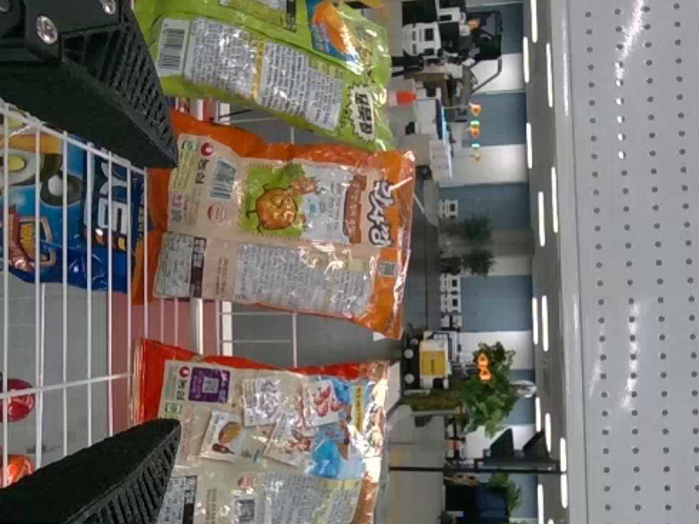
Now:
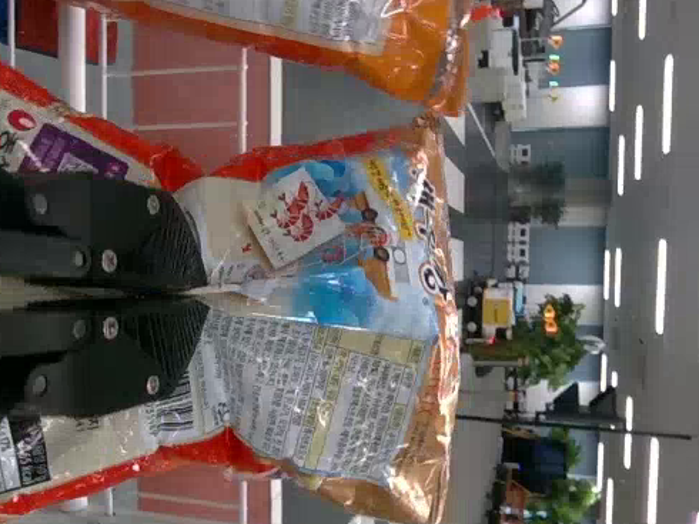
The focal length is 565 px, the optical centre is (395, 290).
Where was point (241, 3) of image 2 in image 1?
[303, 305]
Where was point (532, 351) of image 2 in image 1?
[469, 399]
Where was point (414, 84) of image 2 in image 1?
[379, 327]
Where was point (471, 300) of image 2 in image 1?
[408, 352]
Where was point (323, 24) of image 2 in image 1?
[339, 309]
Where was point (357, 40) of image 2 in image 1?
[353, 314]
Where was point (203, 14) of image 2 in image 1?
[285, 309]
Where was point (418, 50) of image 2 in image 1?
[381, 314]
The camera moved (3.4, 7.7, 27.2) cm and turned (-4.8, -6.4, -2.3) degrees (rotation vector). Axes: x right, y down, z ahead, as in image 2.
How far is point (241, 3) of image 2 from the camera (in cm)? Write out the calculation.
In image 1: (303, 305)
Lens distortion: small
Without the rotation = (303, 305) rotated by (4.8, 6.4, 2.3) degrees = (367, 255)
Disparity in y = 255 - 3 = 252 px
Pixels from centre = 255 - 290 = -35 px
Depth = (focal length * move down - pixels from centre * move ahead) / disparity = (565 * 7.7 - (-35) * 27.2) / 252 = (4350.5 - (-952)) / 252 = 5302.5 / 252 = 21.0 cm
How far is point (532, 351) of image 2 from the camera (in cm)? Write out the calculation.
In image 1: (469, 399)
Lens distortion: small
Without the rotation = (469, 399) rotated by (4.8, 6.4, 2.3) degrees = (529, 356)
Disparity in y = 356 - 351 = 5 px, too small to triangulate
Depth by eye ~ 653.0 cm
